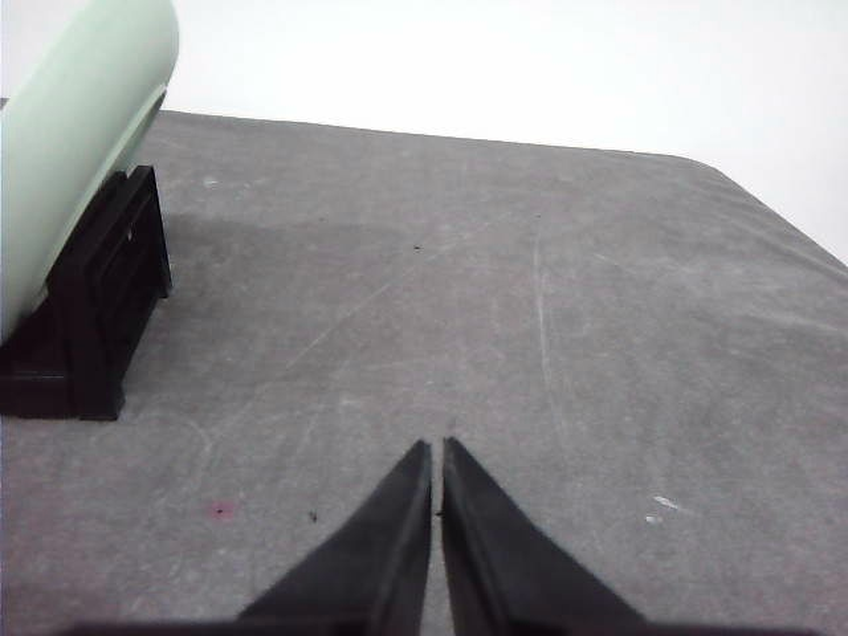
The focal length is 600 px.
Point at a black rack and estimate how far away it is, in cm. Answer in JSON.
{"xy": [66, 358], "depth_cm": 25.8}
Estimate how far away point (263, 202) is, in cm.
49.1
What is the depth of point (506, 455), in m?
0.288
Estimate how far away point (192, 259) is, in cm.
40.4
